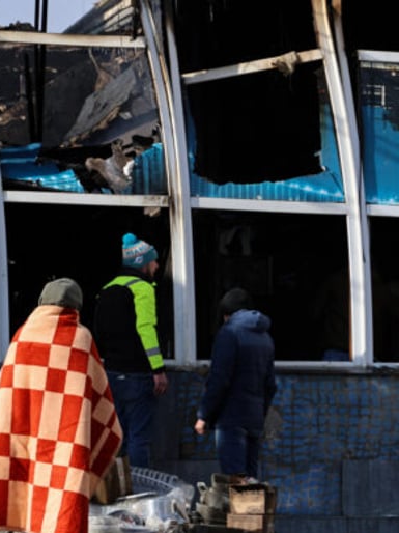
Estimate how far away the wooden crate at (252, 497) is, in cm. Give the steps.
Opposite edges: (228, 498), (277, 498)
Actual span ≈ 31.0 cm
Span in the image = 277 − 228 = 49 px
Focal length ≈ 3400 px
Distance = focal length × actual span ÷ span in the image = 3400 × 31.0 ÷ 49 = 2151.0 cm
